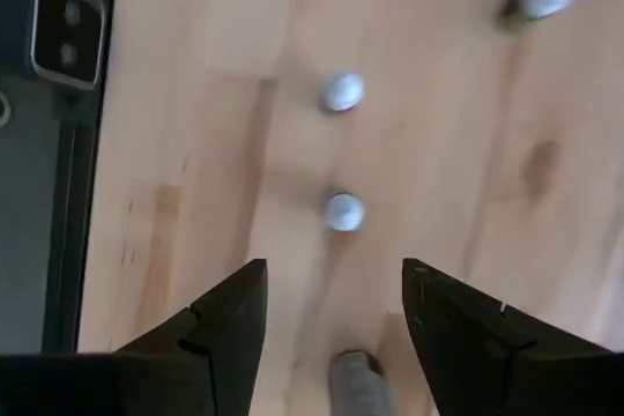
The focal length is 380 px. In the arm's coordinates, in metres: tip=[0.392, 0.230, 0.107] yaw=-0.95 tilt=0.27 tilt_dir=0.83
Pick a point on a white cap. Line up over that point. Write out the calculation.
White cap: pixel (344, 207)
Going straight down, the gripper lands at: (331, 223)
Offset right in the image ≈ 0.006 m
Offset up in the image ≈ 0.013 m
Image right, in the arm's axes = (cos(yaw), sin(yaw)) = (cos(-0.95), sin(-0.95)) = (0.582, -0.813)
Image up, in the arm's axes = (-sin(yaw), cos(yaw)) = (0.813, 0.582)
Move = offset right × image right + offset up × image up = 0.006 × (0.582, -0.813) + 0.013 × (0.813, 0.582) = (0.014, 0.003) m
Target = tip + move = (0.392, 0.230) + (0.014, 0.003) = (0.406, 0.233) m
Distance to move = √(0.014² + 0.003²) = 0.014 m
Lined up before the move (within 0.02 m)? 0.014 < 0.02, so yes
